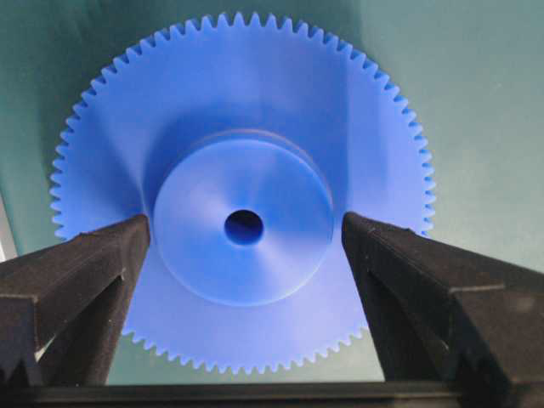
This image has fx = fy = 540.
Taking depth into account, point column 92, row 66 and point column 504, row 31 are 5 inches apart.
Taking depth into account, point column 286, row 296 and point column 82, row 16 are 4 inches apart.
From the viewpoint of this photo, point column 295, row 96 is 6 inches away.
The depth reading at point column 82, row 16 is 7 inches.
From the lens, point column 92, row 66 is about 7 inches away.
